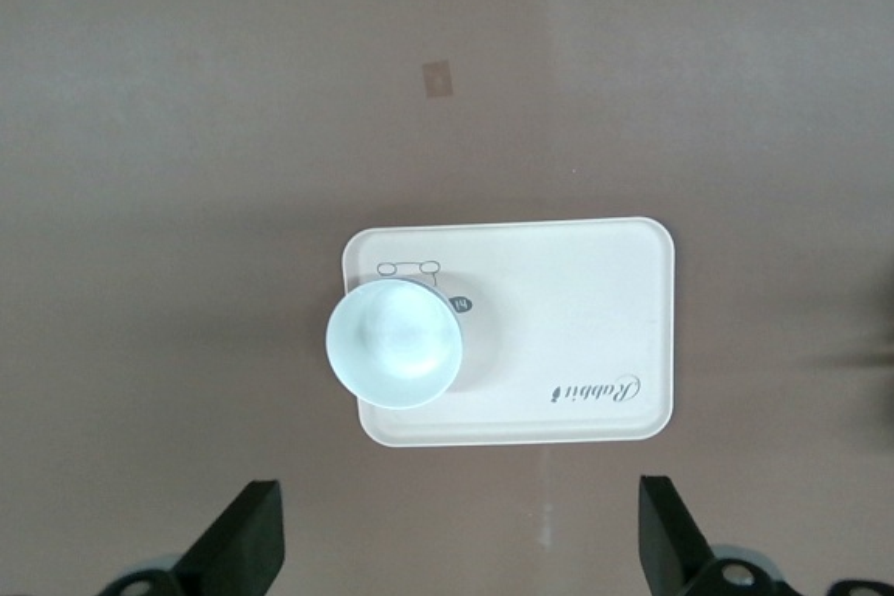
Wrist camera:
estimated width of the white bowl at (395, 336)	11.9 cm
